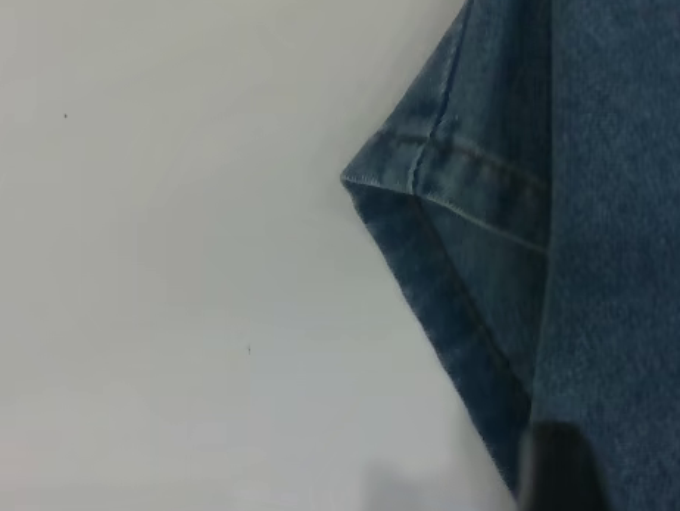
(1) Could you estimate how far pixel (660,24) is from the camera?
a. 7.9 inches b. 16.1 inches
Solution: a
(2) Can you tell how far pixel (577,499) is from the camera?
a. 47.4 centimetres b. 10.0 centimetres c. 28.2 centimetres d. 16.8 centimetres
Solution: b
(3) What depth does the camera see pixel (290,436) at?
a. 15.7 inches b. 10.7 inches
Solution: b
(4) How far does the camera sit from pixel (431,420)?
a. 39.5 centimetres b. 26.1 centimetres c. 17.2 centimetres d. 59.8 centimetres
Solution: b
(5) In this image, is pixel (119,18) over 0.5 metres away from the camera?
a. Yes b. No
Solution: b
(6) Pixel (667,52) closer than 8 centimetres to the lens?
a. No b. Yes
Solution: a
